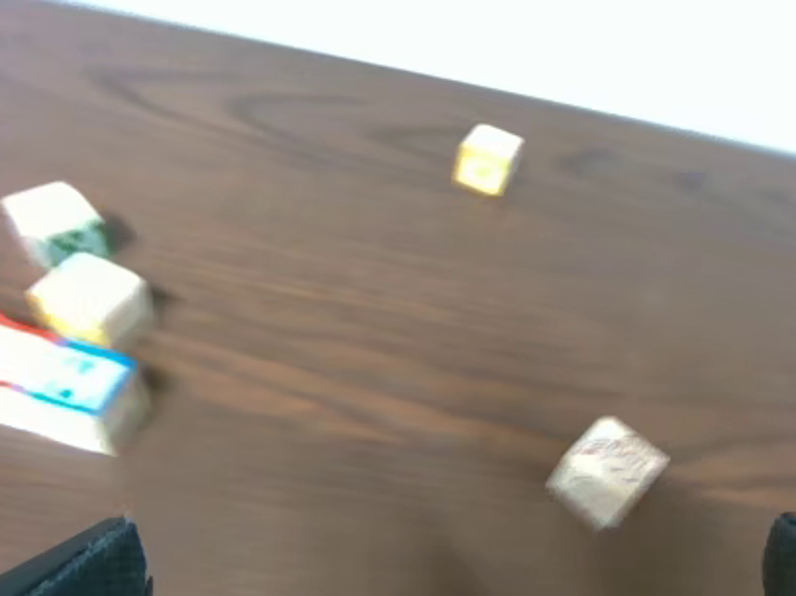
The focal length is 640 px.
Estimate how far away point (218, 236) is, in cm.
35.5
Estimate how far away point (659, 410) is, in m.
0.326
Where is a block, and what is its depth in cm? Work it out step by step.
Position in the image: (614, 463)
Edges: (575, 510), (636, 434)
Apparent span = √((636 − 575)² + (510 − 434)²) = 97 px
Actual span ≈ 4.3 cm
Distance = focal length × actual span ÷ apparent span = 640 × 4.3 ÷ 97 = 28.4 cm
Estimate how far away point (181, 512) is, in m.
0.249
